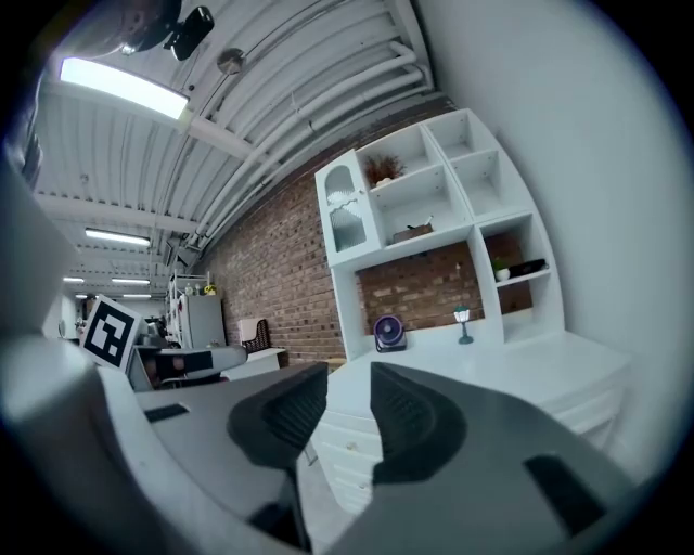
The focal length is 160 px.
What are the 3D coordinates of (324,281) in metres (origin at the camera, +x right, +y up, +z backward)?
(-0.169, -0.019, -1.258)

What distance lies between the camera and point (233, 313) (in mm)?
2011

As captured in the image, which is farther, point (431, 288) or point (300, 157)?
point (300, 157)

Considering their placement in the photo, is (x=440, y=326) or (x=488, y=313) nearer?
(x=488, y=313)

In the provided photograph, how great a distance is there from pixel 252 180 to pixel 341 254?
5.087 feet

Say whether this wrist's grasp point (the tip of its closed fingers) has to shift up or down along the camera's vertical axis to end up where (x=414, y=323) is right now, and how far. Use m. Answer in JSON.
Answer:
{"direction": "down", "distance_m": 0.215}

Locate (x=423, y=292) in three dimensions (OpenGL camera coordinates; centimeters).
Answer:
(45.1, -7.8, -91.1)

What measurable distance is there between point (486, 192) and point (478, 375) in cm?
90.8

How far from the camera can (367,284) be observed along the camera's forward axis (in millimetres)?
1085

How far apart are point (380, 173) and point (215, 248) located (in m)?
3.129

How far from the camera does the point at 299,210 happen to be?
144.9 centimetres

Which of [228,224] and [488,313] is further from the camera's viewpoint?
[228,224]

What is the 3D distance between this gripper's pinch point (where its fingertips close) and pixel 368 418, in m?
0.382

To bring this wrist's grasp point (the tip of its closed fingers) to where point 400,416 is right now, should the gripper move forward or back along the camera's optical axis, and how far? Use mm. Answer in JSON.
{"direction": "back", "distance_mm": 36}

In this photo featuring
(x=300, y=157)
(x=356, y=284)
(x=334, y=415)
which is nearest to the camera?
(x=334, y=415)

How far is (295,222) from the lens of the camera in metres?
1.464

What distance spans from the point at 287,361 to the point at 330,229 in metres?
1.296

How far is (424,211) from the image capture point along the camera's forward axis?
86.4cm

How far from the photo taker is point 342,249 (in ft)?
2.714

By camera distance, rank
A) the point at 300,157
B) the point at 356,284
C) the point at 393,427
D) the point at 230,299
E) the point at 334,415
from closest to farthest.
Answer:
the point at 393,427 < the point at 334,415 < the point at 356,284 < the point at 300,157 < the point at 230,299

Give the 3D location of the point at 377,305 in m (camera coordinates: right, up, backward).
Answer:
(0.202, -0.170, -1.042)

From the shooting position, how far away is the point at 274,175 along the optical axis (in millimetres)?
1522

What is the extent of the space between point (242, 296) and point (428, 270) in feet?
6.829

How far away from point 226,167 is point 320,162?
1.291 metres

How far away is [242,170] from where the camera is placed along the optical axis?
4.382ft

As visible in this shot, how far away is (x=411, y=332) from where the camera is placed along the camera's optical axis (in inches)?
34.21

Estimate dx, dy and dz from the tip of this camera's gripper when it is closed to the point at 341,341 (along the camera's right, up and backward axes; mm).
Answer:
(-34, -414, -1058)
